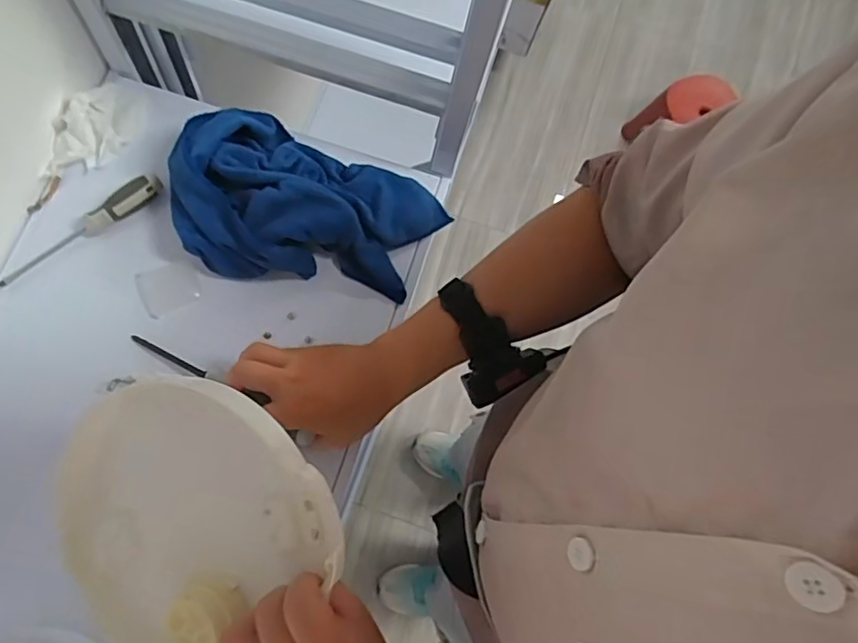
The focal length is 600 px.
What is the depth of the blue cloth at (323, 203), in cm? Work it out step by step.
Edge pixels: (183, 124), (433, 234)
Actual size ≈ 27.0 cm
Size in pixels = √((433 − 183)² + (234 − 124)²) = 273 px
Depth = focal length × actual size / size in pixels = 600 × 27.0 / 273 = 59.3 cm
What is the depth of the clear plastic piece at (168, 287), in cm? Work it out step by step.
Edge pixels: (140, 300), (198, 274)
Actual size ≈ 6.5 cm
Size in pixels = √((198 − 140)² + (300 − 274)²) = 64 px
Depth = focal length × actual size / size in pixels = 600 × 6.5 / 64 = 60.9 cm
